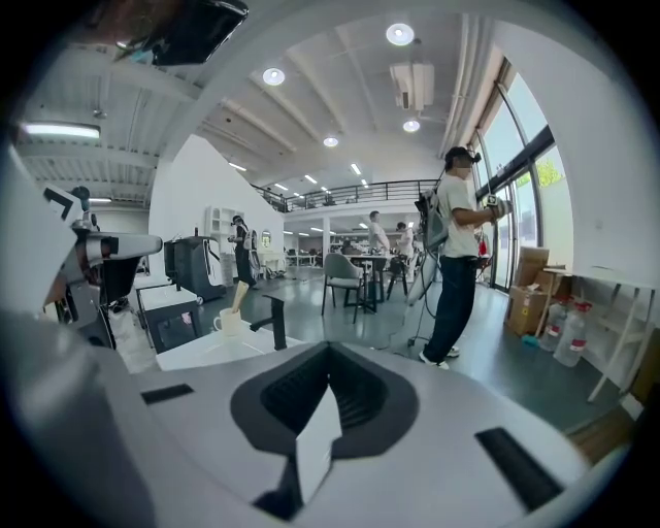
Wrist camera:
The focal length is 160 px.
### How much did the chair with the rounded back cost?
The price of the chair cannot be determined from the photo.

### Work out how far the mug seen at (227,322) is from the camera's viewpoint. Say it as you would aloud.
fifty-four centimetres

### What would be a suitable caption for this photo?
Fisheye view of a bright, open workshop

### What margin of depth does the spot at pixel (251,159) have over the point seen at (201,353)? Say it as you would aloud.
six hundred forty centimetres

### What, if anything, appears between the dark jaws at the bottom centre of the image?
A flat white piece

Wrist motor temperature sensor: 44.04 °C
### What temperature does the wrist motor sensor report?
The wrist motor sensor reports a temperature of 44.04 °C.

